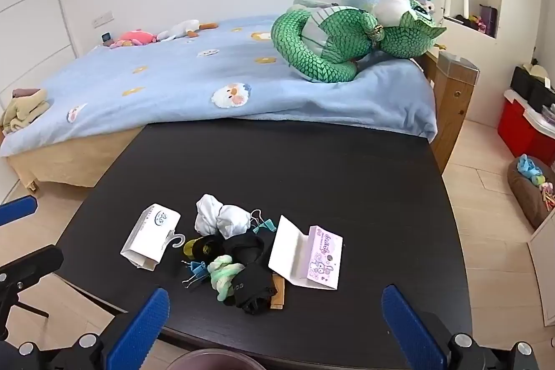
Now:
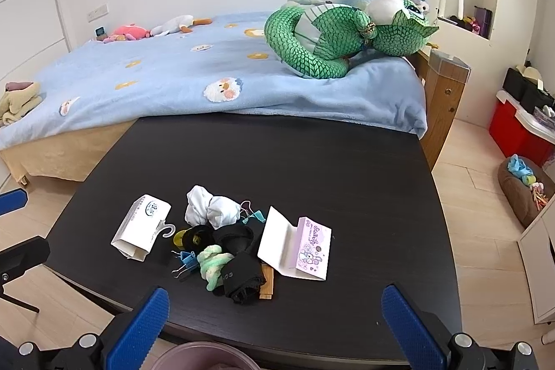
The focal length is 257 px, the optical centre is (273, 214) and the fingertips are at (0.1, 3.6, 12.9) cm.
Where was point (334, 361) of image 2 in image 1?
[344, 369]
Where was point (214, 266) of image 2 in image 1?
[225, 277]
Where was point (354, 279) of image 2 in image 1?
[365, 288]
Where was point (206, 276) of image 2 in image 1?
[217, 287]
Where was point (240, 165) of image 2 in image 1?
[250, 172]
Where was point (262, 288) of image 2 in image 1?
[273, 299]
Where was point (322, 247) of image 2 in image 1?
[333, 256]
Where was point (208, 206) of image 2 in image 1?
[218, 215]
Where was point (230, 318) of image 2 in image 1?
[240, 328]
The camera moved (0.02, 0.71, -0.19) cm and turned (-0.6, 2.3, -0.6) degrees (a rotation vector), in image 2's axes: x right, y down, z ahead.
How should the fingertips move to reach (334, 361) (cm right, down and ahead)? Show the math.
Match in image 1: (344, 369)
Lens distortion: too large to triangulate
Estimated depth ≈ 20.7 cm
Right of the camera ≈ 5.7 cm
Down from the camera ≈ 13.6 cm
From the fingertips = (right, down, depth) − fingertips = (5.7, 13.6, 20.7) − (0.1, 3.6, 12.9) = (5.6, 10.0, 7.8) cm
Between the fingers? no
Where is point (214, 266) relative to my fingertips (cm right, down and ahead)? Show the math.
Match in image 1: (225, 277)
Lens distortion: small
Without the rotation = (225, 277) rotated by (0.6, -2.3, 0.6) degrees = (214, 274)
Disparity in y = 274 − 266 = 8 px, too small to triangulate
Estimated depth ≈ 23.4 cm
Right of the camera = (x − centre x) × depth ÷ focal length = (214 − 273) × 23.4 ÷ 257 = -5.4 cm
Down from the camera = (y − centre y) × depth ÷ focal length = (266 − 214) × 23.4 ÷ 257 = 4.7 cm
From the fingertips = (right, down, depth) − fingertips = (-5.4, 4.7, 23.4) − (0.1, 3.6, 12.9) = (-5.5, 1.1, 10.5) cm
Between the fingers? no
